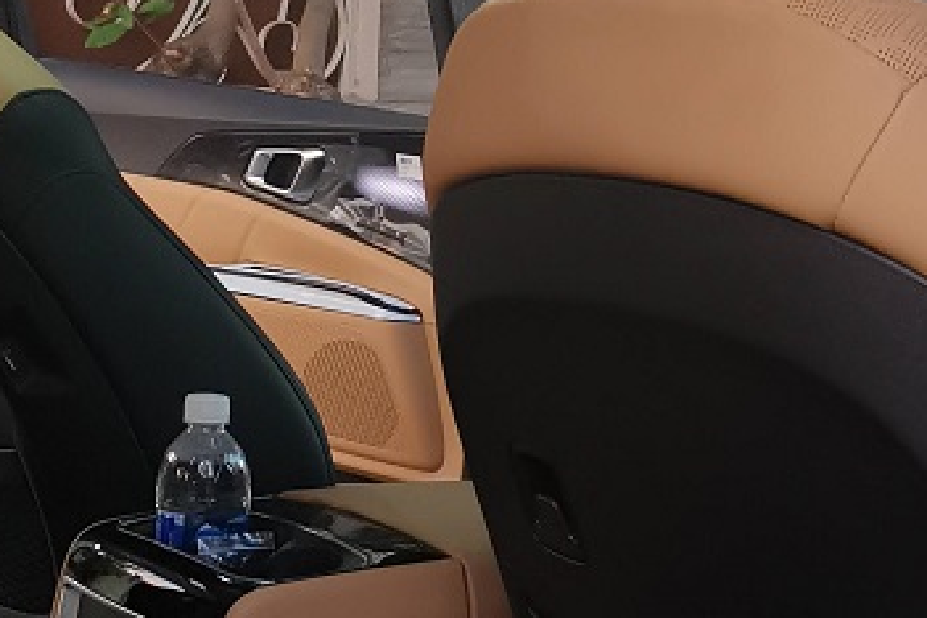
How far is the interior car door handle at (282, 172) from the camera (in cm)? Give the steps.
Opposite edges: (242, 176), (333, 176)
Real size ≈ 11.5 cm
Size in the image = 333 - 242 = 91 px
Focal length ≈ 2200 px
Distance from the camera = focal length × real size / size in the image = 2200 × 11.5 / 91 = 278.0 cm
